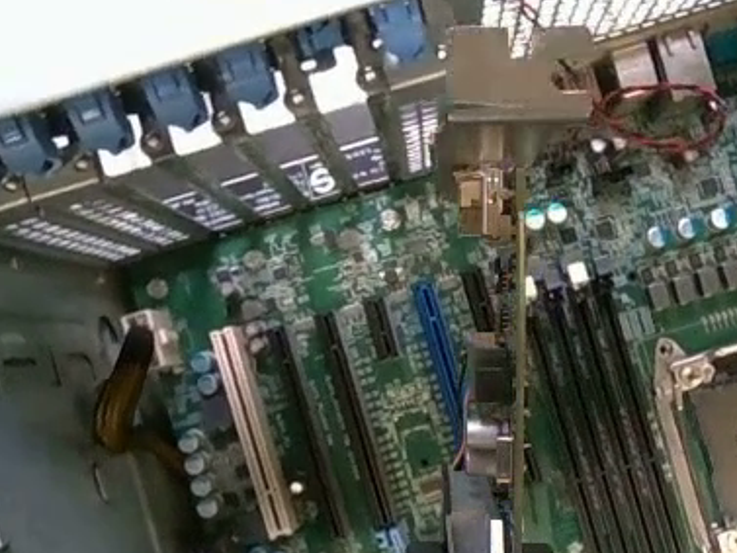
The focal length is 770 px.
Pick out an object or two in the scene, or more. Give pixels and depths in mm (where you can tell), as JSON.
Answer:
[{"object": "gpu", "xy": [495, 446]}, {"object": "motherboard", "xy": [736, 229], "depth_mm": 304}]

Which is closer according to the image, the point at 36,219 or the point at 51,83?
the point at 51,83

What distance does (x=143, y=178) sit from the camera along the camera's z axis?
230 mm

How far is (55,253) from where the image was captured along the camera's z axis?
27.3cm

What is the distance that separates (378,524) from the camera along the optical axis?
299mm

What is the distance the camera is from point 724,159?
0.31 meters

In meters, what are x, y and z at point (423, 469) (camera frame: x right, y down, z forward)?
(0.022, 0.079, 0.307)

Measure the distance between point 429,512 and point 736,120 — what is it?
0.666 feet

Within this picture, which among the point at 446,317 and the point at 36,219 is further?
the point at 446,317

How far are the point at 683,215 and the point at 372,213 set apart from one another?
12.6 cm

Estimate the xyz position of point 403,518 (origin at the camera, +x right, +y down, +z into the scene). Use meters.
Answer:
(0.014, 0.099, 0.306)

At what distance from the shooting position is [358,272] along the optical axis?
31.9cm

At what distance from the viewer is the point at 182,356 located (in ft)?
1.05

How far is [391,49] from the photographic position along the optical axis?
20.3 cm

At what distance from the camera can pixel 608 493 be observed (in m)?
0.29

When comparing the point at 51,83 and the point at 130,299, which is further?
the point at 130,299

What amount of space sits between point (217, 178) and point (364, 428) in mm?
115

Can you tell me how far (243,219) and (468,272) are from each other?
0.09 metres
